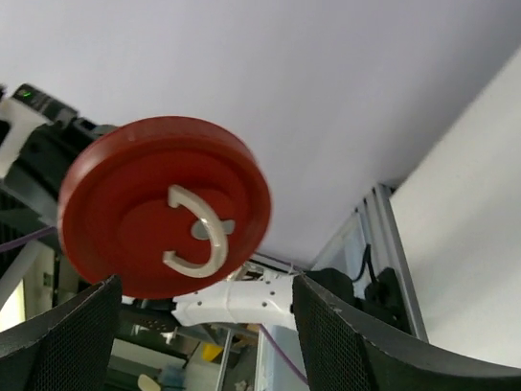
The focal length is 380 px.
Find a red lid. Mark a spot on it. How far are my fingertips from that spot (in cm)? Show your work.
Where the fingertips would meet: at (205, 279), depth ≈ 14.9 cm
Red lid: at (117, 225), depth ≈ 19.5 cm
Ahead = object depth - fingertip depth = 19.5 - 14.9 = 4.6 cm
Right of the fingertips ≈ -4.7 cm
Down from the fingertips ≈ -2.2 cm
Straight-line distance = √(ahead² + right² + down²) = √(4.6² + (-4.7)² + (-2.2)²) = 6.9 cm
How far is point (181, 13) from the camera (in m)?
0.57
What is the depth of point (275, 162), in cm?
72.7
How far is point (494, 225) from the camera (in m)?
0.42
